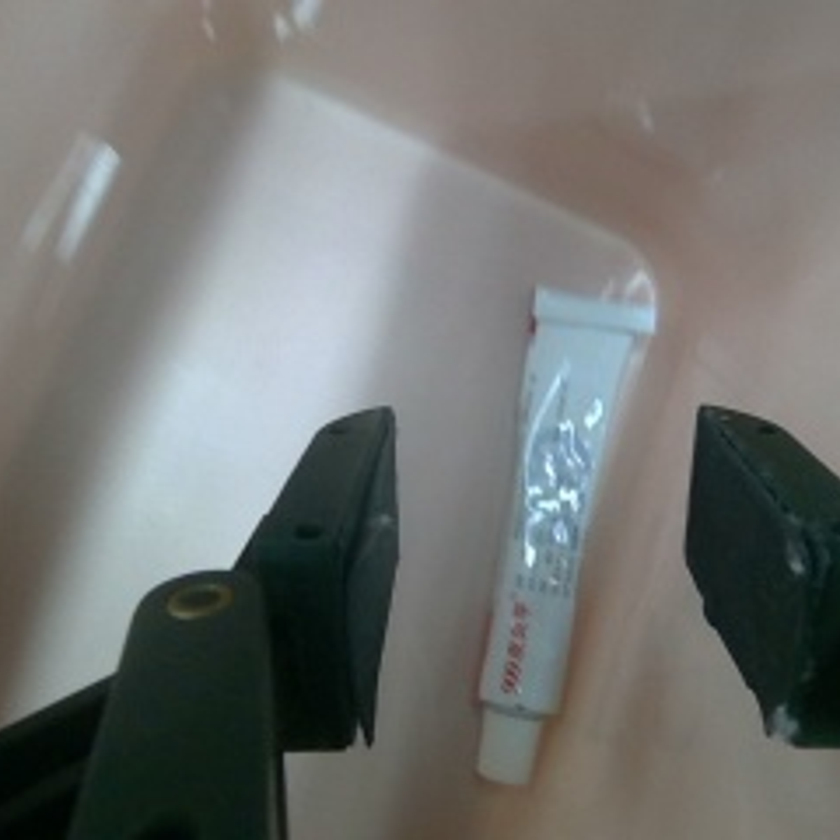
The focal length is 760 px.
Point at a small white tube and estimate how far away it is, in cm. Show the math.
Location: (561, 526)
Edge pixels: (528, 779), (595, 297)
Size in pixels = √((595 - 528)² + (779 - 297)²) = 487 px
True size ≈ 13.2 cm
Depth = focal length × true size / size in pixels = 760 × 13.2 / 487 = 20.6 cm
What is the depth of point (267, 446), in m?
0.196
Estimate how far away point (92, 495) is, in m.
0.183
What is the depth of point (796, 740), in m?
0.078
